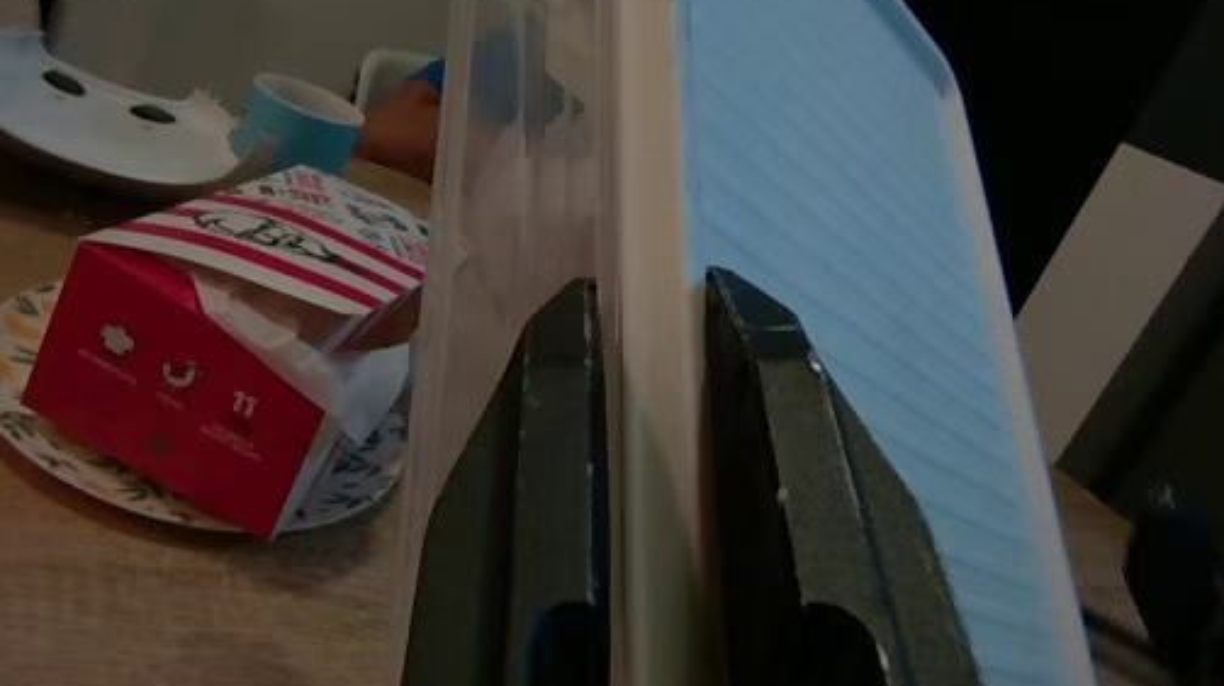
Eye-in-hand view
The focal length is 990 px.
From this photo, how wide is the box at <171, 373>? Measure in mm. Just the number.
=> 106
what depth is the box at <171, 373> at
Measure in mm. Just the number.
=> 370
